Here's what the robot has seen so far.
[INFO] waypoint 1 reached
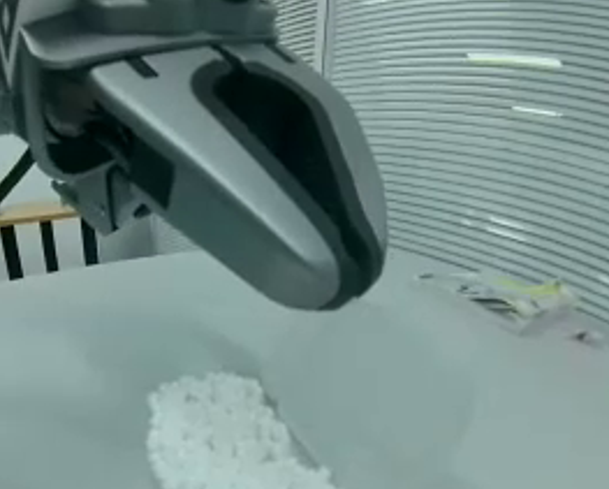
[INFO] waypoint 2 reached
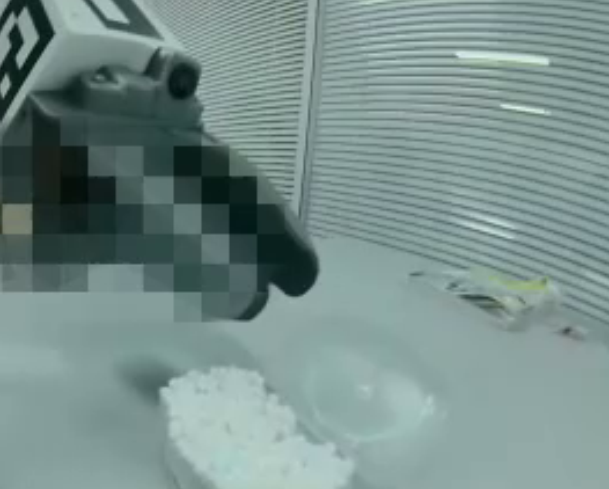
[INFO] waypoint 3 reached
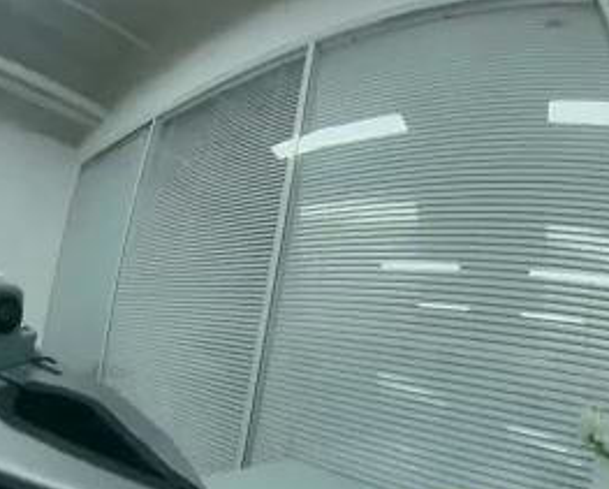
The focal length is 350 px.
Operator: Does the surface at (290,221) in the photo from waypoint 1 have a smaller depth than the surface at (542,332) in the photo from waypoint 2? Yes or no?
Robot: yes
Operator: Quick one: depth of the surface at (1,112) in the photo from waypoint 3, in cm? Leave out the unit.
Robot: 227.5
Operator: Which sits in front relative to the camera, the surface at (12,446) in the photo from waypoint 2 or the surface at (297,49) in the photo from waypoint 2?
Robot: surface at (12,446) in the photo from waypoint 2
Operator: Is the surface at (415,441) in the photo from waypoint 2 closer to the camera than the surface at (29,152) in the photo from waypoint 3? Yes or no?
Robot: yes
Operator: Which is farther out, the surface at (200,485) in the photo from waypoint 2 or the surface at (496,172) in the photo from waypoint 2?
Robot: surface at (496,172) in the photo from waypoint 2
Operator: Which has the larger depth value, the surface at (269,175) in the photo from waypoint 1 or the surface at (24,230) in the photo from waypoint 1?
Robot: surface at (24,230) in the photo from waypoint 1
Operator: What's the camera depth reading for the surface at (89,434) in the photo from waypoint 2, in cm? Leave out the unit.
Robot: 16.6
